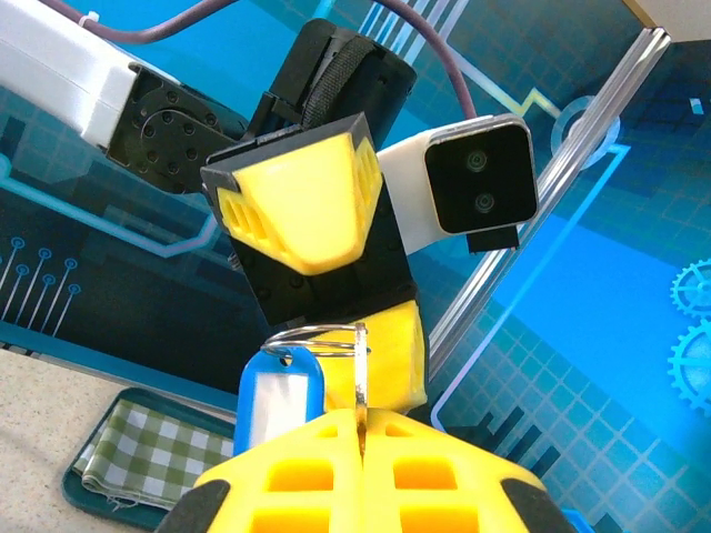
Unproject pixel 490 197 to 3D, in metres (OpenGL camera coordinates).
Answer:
(0.057, 0.032, -0.186)

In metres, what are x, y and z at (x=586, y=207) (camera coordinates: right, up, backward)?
(0.398, 0.111, -0.752)

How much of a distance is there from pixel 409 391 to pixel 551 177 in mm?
784

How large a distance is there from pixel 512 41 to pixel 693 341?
52.3cm

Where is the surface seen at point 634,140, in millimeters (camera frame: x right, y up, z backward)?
(466, 219, -723)

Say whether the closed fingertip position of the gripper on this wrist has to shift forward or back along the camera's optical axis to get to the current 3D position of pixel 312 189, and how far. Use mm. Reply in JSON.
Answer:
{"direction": "forward", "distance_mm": 19}

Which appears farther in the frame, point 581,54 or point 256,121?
point 581,54

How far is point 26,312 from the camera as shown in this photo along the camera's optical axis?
2.240ft

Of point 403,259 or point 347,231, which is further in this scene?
point 403,259

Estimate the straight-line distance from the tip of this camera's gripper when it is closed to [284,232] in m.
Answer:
0.05

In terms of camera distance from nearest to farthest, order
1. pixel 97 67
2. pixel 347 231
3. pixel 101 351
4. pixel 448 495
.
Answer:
pixel 448 495 → pixel 347 231 → pixel 97 67 → pixel 101 351

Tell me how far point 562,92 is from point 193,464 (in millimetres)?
856

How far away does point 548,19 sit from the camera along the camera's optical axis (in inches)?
27.96

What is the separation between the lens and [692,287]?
21.89 inches

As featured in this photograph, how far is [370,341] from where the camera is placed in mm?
162

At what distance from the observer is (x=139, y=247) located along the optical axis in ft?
2.25

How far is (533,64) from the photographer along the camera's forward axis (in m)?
0.73

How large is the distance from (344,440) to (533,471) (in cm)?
66.5

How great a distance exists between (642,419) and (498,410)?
230 millimetres

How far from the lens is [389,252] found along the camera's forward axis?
190 mm

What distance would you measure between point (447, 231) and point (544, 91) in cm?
69.7

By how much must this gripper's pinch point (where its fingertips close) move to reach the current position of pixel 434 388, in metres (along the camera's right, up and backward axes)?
(0.156, -0.203, -0.788)

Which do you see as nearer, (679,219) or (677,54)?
(679,219)

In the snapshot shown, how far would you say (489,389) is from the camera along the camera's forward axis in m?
0.76

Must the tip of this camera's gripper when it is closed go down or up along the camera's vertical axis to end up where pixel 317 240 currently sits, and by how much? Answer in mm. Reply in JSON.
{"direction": "up", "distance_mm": 42}

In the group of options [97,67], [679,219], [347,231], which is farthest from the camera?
[679,219]

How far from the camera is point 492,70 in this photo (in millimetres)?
720
